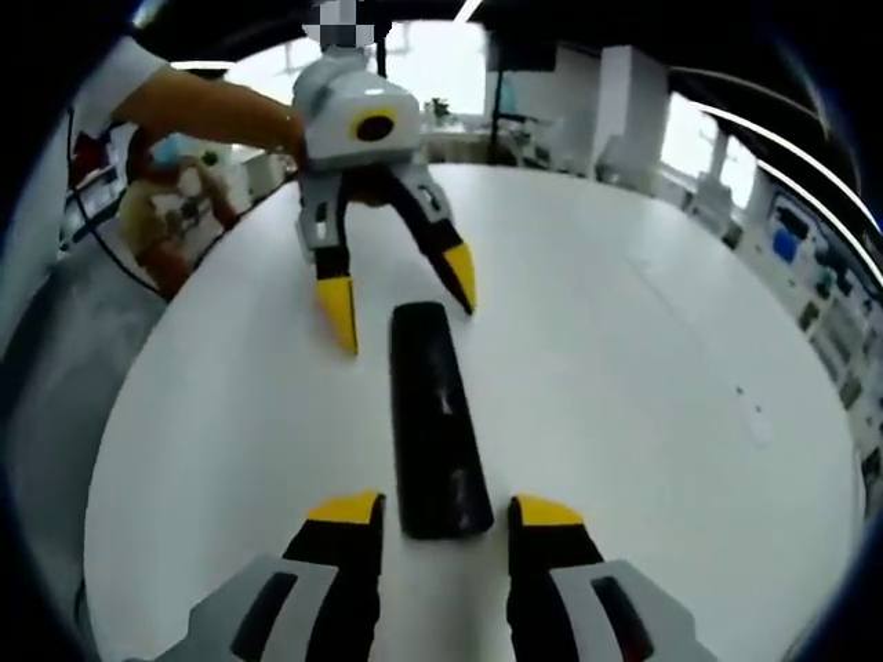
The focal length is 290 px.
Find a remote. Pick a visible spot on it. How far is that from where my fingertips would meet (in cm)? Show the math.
Where the fingertips would meet: pixel (466, 471), depth ≈ 12.8 cm
Remote: pixel (432, 421), depth ≈ 14.5 cm
Ahead = object depth - fingertip depth = 14.5 - 12.8 = 1.7 cm
Right of the fingertips ≈ -1.6 cm
Down from the fingertips ≈ -2.1 cm
Total distance = √(ahead² + right² + down²) = √(1.7² + (-1.6)² + (-2.1)²) = 3.1 cm
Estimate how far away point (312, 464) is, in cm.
13.9
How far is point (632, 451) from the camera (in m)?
0.144
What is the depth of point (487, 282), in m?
0.251
